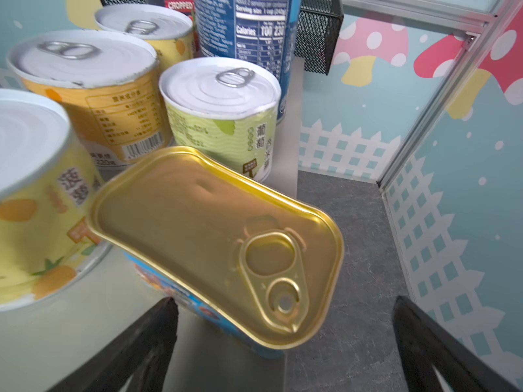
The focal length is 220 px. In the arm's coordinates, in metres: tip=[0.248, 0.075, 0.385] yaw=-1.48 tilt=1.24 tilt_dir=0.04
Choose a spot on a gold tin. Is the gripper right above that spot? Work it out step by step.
Gold tin: pixel (247, 251)
Where the gripper would land: (282, 313)
Gap right in the image ≈ -0.017 m
Gap up in the image ≈ 0.014 m
Image right, in the arm's axes = (cos(yaw), sin(yaw)) = (cos(-1.48), sin(-1.48)) = (0.091, -0.996)
Image up, in the arm's axes = (-sin(yaw), cos(yaw)) = (0.996, 0.091)
Move = gap right * image right + gap up * image up = -0.017 * (0.091, -0.996) + 0.014 * (0.996, 0.091) = (0.012, 0.018) m
New position = tip + move = (0.248, 0.075) + (0.012, 0.018) = (0.260, 0.093) m
Distance to move = sqrt(0.012^2 + 0.018^2) = 0.022 m
Lined up (within 0.02 m)? 0.022 >= 0.02, so no
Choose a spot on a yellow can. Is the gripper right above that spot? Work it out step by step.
Yellow can: pixel (38, 247)
Where the gripper would land: (282, 313)
Gap right in the image ≈ -0.104 m
Gap up in the image ≈ 0.018 m
Image right, in the arm's axes = (cos(yaw), sin(yaw)) = (cos(-1.48), sin(-1.48)) = (0.091, -0.996)
Image up, in the arm's axes = (-sin(yaw), cos(yaw)) = (0.996, 0.091)
Move = gap right * image right + gap up * image up = -0.104 * (0.091, -0.996) + 0.018 * (0.996, 0.091) = (0.008, 0.105) m
New position = tip + move = (0.248, 0.075) + (0.008, 0.105) = (0.256, 0.180) m
Distance to move = sqrt(0.008^2 + 0.105^2) = 0.105 m
Lined up (within 0.02 m)? 0.105 >= 0.02, so no
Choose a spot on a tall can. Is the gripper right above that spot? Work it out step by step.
Tall can: pixel (221, 94)
Where the gripper would land: (282, 313)
Gap right in the image ≈ -0.044 m
Gap up in the image ≈ 0.106 m
Image right, in the arm's axes = (cos(yaw), sin(yaw)) = (cos(-1.48), sin(-1.48)) = (0.091, -0.996)
Image up, in the arm's axes = (-sin(yaw), cos(yaw)) = (0.996, 0.091)
Move = gap right * image right + gap up * image up = -0.044 * (0.091, -0.996) + 0.106 * (0.996, 0.091) = (0.102, 0.053) m
New position = tip + move = (0.248, 0.075) + (0.102, 0.053) = (0.350, 0.128) m
Distance to move = sqrt(0.102^2 + 0.053^2) = 0.115 m
Lined up (within 0.02 m)? 0.115 >= 0.02, so no
